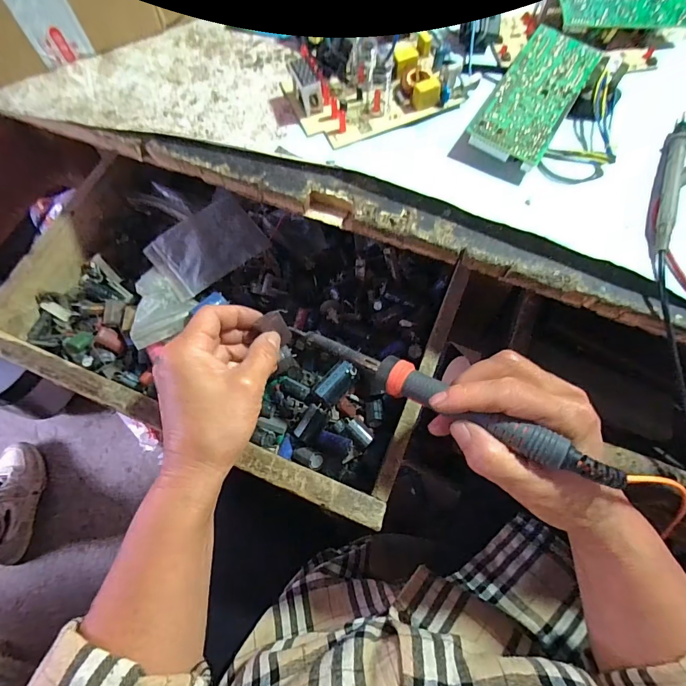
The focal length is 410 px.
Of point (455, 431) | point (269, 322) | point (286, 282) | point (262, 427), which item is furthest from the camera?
point (286, 282)

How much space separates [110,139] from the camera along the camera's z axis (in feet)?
1.061

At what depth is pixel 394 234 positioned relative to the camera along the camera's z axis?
0.944 ft

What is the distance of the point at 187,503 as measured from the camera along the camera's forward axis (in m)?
0.248

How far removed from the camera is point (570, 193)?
287mm

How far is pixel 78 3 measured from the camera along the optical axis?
32.8 cm

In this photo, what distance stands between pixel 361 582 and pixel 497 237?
1.192ft

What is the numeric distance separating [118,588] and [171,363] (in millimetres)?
136

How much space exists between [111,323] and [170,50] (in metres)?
0.250

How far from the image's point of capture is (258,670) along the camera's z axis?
314mm

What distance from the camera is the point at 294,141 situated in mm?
311

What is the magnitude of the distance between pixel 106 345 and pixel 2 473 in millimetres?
853

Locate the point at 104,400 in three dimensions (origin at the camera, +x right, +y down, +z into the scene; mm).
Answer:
(-189, 45, 322)

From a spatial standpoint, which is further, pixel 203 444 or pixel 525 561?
pixel 525 561

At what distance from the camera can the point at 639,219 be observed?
27.5 centimetres

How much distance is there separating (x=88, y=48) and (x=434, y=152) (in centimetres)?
31.3

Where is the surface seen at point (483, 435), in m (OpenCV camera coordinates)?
(0.083, 0.054, 0.240)

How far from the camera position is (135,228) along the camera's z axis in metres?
0.432

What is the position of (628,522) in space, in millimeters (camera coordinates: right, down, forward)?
(176, 111, 251)

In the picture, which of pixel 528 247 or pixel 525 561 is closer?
pixel 528 247

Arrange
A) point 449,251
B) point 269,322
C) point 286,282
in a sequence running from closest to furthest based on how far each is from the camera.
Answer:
point 449,251 < point 269,322 < point 286,282

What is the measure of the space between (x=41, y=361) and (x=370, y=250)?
1.035 feet

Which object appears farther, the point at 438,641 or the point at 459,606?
the point at 459,606
